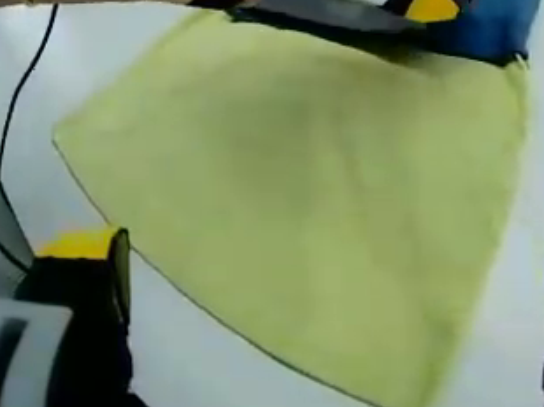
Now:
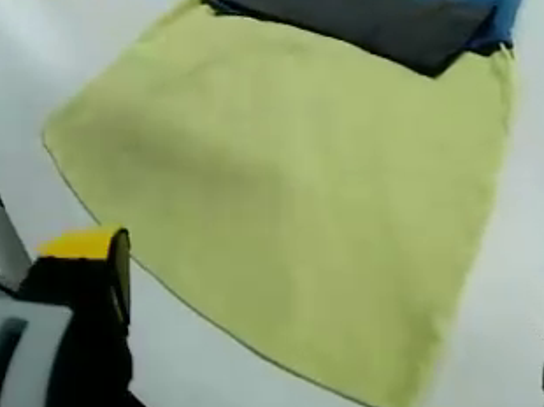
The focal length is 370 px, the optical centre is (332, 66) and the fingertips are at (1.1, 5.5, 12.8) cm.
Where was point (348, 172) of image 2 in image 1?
[365, 176]
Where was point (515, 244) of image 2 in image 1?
[533, 250]
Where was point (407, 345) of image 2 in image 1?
[422, 348]
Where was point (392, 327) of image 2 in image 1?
[407, 330]
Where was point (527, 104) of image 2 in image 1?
[542, 113]
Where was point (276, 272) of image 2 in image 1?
[291, 273]
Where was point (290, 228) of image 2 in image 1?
[307, 230]
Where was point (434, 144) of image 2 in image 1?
[451, 151]
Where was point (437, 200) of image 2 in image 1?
[455, 205]
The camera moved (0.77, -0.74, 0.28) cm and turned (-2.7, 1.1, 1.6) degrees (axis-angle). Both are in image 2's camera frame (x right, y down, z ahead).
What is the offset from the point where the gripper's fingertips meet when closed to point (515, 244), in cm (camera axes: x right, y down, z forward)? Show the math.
Same point in image 1: (533, 250)
Lens distortion: too large to triangulate
Estimated depth ≈ 15.4 cm
Right of the camera ≈ 9.2 cm
Down from the camera ≈ 9.0 cm
From the fingertips = (right, down, depth) − fingertips = (9.2, 9.0, 15.4) − (1.1, 5.5, 12.8) = (8.1, 3.5, 2.6) cm
Between the fingers? no
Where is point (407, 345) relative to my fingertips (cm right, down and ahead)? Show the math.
Same point in image 1: (422, 348)
Lens distortion: significant, but it mostly cancels in the depth
Without the rotation = (422, 348) rotated by (2.7, -1.1, -1.6) degrees = (419, 318)
Parallax in y = 318 − 345 = -27 px
Pixels from centre = 318 − 66 = 252 px
Depth = (focal length × move down − pixels from centre × move ahead) ÷ parallax = (370 × (-0.74) − 252 × 0.28) ÷ (-27) = (-273.8 − 70.56) ÷ (-27) = -344.36 ÷ (-27) = 12.8 cm
Right of the camera ≈ 3.3 cm
Down from the camera ≈ 12.5 cm
From the fingertips = (right, down, depth) − fingertips = (3.3, 12.5, 12.8) − (1.1, 5.5, 12.8) = (2.2, 7.0, 0.0) cm
Between the fingers? no
